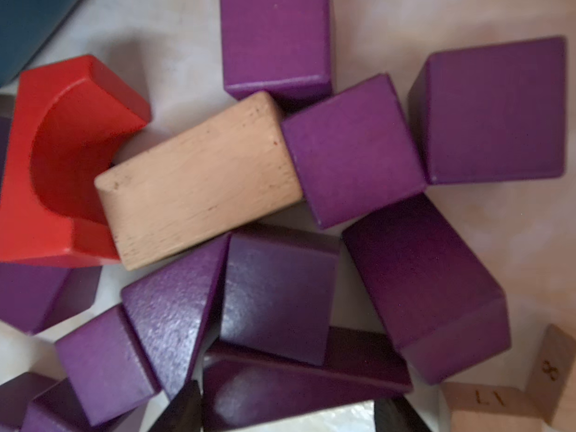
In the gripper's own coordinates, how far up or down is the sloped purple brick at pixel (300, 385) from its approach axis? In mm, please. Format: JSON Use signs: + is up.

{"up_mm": 13}

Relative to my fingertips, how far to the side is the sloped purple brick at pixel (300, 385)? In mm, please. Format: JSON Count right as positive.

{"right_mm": 4}

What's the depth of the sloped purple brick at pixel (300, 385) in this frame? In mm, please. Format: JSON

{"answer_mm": 85}

